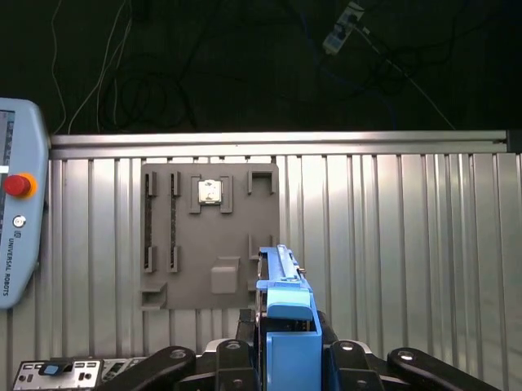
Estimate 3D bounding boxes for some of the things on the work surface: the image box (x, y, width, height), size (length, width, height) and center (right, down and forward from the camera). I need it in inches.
1. gray control box: [141, 164, 138, 146], [8.6, 7.8, 5.8], [-2.7, 2.2, 16.5] in

